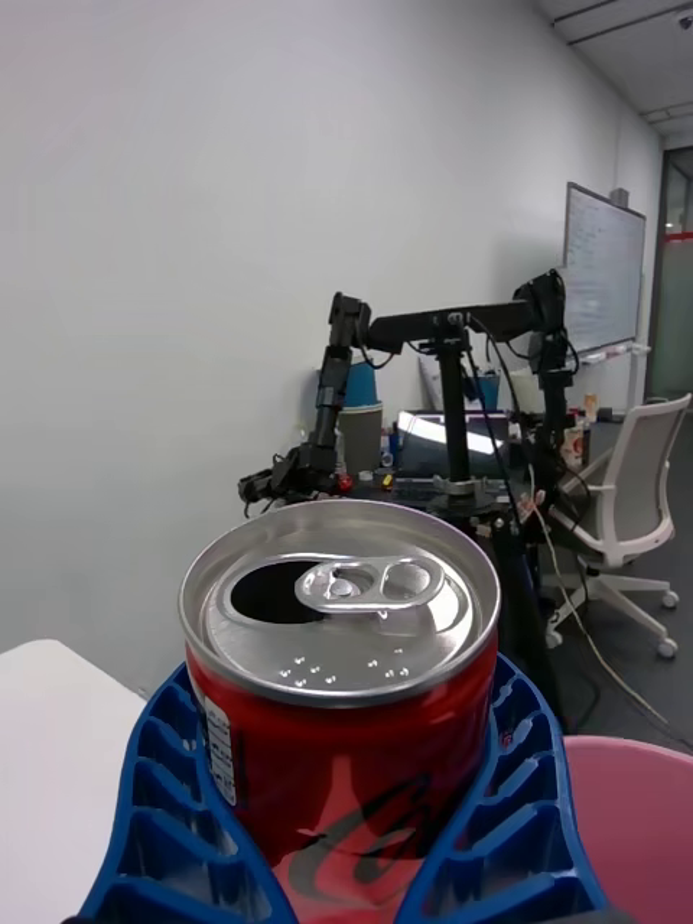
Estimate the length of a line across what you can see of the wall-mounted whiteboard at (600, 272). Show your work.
True size ≈ 88.9 cm
Endpoints: (595, 349), (606, 200)
Size in pixels = √((606 − 595)² + (349 − 200)²) = 149 px
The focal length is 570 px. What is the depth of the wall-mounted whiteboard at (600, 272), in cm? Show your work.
Distance from the camera = focal length × true size ÷ size in pixels = 570 × 88.9 ÷ 149 = 340.1 cm
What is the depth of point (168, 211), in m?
1.516
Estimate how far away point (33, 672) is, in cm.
73.7
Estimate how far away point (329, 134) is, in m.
1.957
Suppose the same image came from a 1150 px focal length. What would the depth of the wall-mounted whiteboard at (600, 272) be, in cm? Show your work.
Distance from the camera = focal length × true size ÷ size in pixels = 1150 × 88.9 ÷ 149 = 686.1 cm
